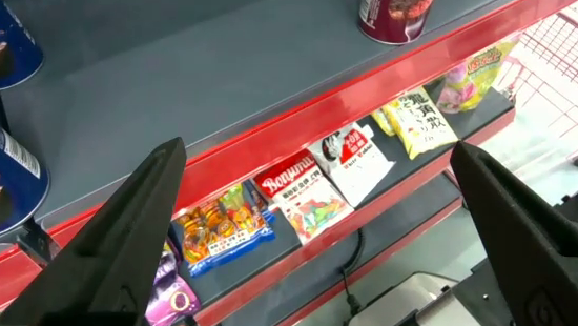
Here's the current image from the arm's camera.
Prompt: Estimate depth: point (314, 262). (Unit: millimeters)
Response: approx. 1051 mm

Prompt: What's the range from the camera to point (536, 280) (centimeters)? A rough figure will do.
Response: approx. 8 cm

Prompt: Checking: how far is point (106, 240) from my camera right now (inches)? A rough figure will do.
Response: approx. 3 in

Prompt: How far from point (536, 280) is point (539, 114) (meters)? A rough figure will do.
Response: approx. 1.60 m

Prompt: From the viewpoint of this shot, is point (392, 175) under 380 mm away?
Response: no

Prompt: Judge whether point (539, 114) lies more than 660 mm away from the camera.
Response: yes

